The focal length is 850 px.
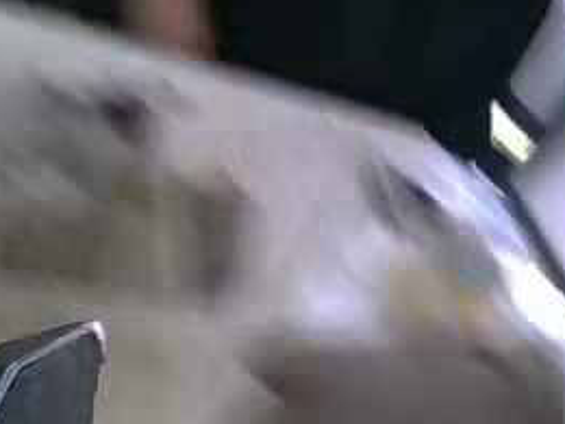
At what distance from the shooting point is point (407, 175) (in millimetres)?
817

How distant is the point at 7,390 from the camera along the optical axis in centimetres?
7.8

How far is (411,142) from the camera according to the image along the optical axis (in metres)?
0.867

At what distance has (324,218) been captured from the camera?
68.9 cm

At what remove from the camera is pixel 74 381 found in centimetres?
9.7
